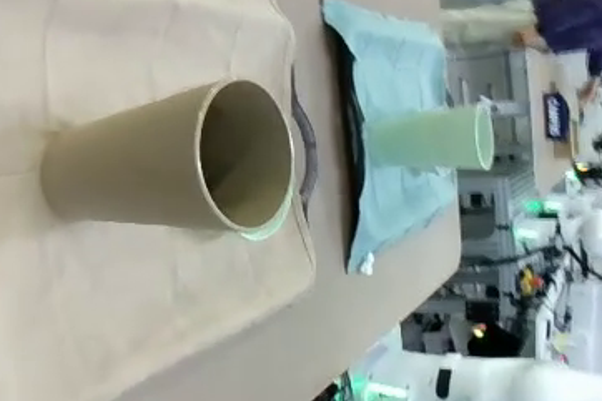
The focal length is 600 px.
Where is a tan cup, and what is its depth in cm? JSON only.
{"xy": [173, 160], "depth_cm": 29.6}
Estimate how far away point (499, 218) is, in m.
2.484
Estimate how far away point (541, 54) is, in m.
2.432
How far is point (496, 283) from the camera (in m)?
2.768
